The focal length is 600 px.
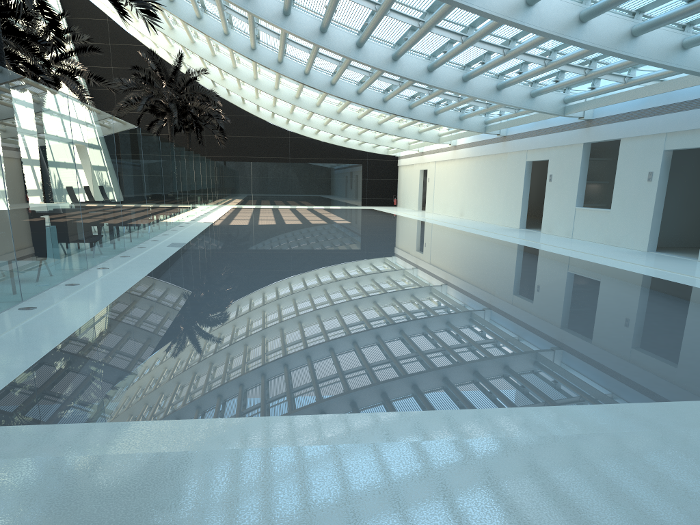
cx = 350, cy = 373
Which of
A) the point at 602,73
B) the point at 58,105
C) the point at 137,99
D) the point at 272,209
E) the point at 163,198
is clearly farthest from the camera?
the point at 272,209

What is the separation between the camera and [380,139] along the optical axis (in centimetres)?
3294

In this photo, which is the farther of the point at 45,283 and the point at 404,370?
the point at 45,283

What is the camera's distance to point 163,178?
1763 cm

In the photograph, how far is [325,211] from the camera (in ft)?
108

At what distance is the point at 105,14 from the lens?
35021 mm

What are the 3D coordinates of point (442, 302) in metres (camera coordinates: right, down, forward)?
(1.22, -0.94, 7.86)

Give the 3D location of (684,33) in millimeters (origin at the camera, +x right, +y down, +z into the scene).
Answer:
(5639, -5734, 10044)

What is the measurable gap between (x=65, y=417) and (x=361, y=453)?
200 centimetres

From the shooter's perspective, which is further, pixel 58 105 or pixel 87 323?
pixel 58 105

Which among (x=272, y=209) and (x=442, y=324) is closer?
(x=442, y=324)

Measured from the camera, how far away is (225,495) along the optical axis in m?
2.84

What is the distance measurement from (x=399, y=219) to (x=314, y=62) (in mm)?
8960

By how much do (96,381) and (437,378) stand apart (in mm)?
2653

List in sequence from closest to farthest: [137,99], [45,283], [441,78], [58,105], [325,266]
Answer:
[45,283] → [58,105] → [325,266] → [441,78] → [137,99]

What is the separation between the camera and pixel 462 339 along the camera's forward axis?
19.6 ft

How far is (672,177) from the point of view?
14701 millimetres

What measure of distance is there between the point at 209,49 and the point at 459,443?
1051 inches

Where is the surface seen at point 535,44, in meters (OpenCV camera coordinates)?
(3.55, -6.29, 11.39)

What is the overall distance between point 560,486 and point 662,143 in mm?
13365

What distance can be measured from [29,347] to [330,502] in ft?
12.9

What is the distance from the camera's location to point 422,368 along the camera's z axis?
5.03 metres

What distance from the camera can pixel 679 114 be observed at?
12804mm
